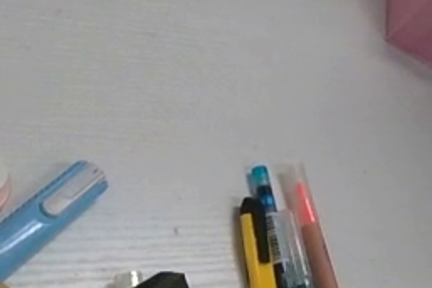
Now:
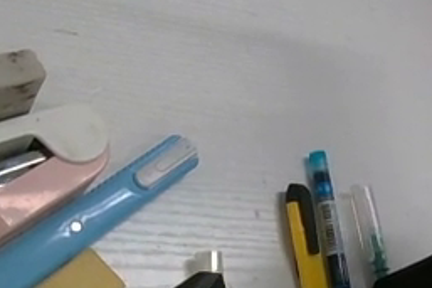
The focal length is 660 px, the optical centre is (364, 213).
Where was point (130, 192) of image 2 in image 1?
[39, 223]
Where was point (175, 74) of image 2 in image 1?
[76, 101]
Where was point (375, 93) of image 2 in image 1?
[285, 100]
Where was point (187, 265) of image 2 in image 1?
out of view
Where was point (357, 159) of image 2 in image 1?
[272, 166]
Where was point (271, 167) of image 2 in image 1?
[186, 183]
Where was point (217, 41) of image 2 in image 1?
[117, 64]
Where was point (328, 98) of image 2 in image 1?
[237, 110]
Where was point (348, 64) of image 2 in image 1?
[254, 75]
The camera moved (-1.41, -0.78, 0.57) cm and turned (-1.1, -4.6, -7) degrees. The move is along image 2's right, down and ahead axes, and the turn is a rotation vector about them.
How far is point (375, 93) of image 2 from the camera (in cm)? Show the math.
Match in image 1: (285, 100)
Lens distortion: small
Corrected for the turn = (285, 100) rotated by (1.1, 4.6, 7) degrees = (353, 82)
Parallax in x = 353 - 375 = -22 px
Pixels from centre = 353 - 364 = -11 px
Depth = (focal length * move right - pixels from centre * move ahead) / parallax = (660 * (-1.41) - (-11) * 0.57) / (-22) = (-930.6 - (-6.27)) / (-22) = -924.33 / (-22) = 42.0 cm
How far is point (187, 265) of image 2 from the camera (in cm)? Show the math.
Match in image 1: out of view, so can't triangulate
Estimated depth ≈ 30.1 cm
